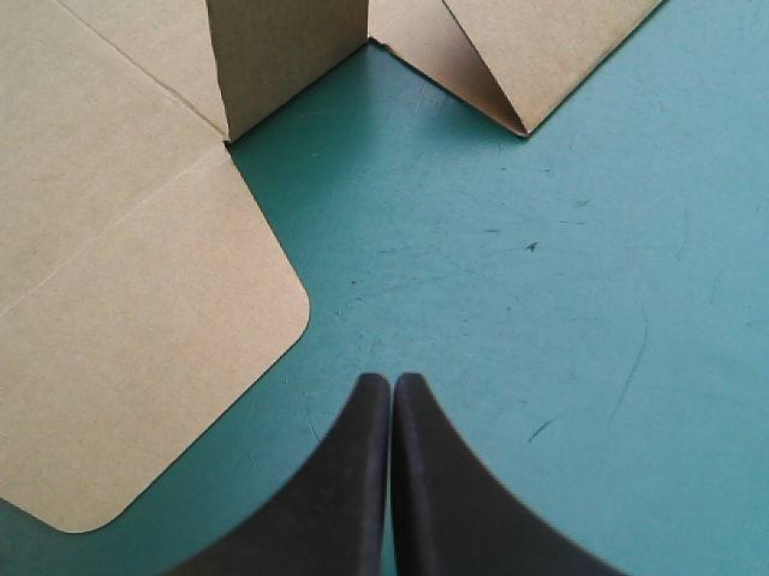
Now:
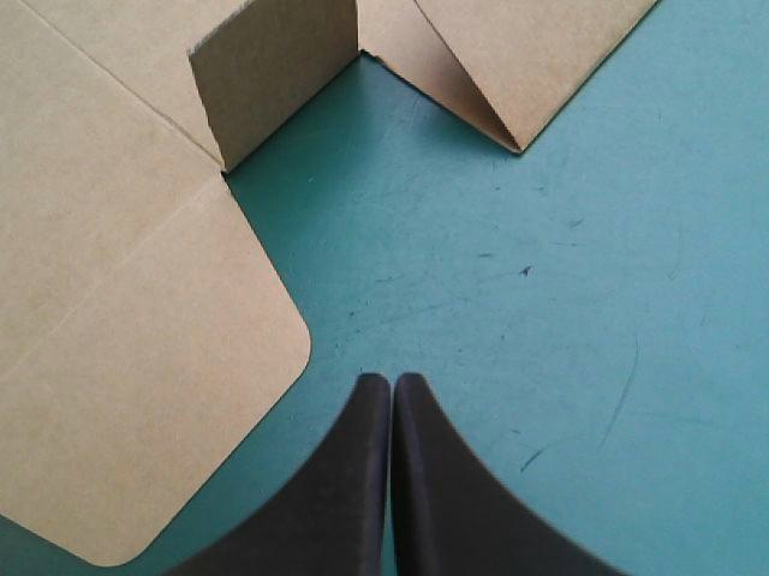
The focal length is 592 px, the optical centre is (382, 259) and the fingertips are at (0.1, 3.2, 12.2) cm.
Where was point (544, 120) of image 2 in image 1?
[550, 107]
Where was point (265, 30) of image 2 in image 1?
out of view
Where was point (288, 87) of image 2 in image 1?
[298, 59]
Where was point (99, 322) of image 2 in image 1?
[86, 280]
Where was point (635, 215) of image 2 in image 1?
[641, 198]
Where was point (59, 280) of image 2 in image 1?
[47, 238]
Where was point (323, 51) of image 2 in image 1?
[335, 27]
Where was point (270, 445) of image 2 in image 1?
[263, 408]
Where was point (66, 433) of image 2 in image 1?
[41, 391]
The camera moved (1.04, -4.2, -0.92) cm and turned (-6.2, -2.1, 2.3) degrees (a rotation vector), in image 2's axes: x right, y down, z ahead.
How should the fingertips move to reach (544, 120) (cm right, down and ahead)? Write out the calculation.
Match in image 1: (550, 107)
Lens distortion: small
Corrected for the turn = (550, 107) rotated by (6.2, 2.1, -2.3) degrees = (572, 27)
Disparity in y = 27 - 120 = -93 px
Pixels from centre = 27 - 259 = -232 px
Depth = (focal length * move down - pixels from centre * move ahead) / disparity = (592 * (-4.2) - (-232) * (-0.92)) / (-93) = (-2486.4 - 213.44) / (-93) = -2699.84 / (-93) = 29.0 cm
Right of the camera = (x - centre x) * depth / focal length = (544 - 382) * 29.0 / 592 = 7.9 cm
Down from the camera = (y - centre y) * depth / focal length = (120 - 259) * 29.0 / 592 = -6.8 cm
From the fingertips = (right, down, depth) - fingertips = (7.9, -6.8, 29.0) - (0.1, 3.2, 12.2) = (7.8, -10.0, 16.8) cm
If I closed now, would that point be between the fingertips? no
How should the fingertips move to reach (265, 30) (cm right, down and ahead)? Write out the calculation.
Match in image 1: out of view, so can't triangulate
Depth by eye ≈ 23.6 cm
Right of the camera = (x - centre x) * depth / focal length = (265 - 382) * 23.6 / 592 = -4.7 cm
Down from the camera = (y - centre y) * depth / focal length = (30 - 259) * 23.6 / 592 = -9.1 cm
From the fingertips = (right, down, depth) - fingertips = (-4.7, -9.1, 23.6) - (0.1, 3.2, 12.2) = (-4.8, -12.3, 11.4) cm
If I closed now, would that point be between the fingertips? no
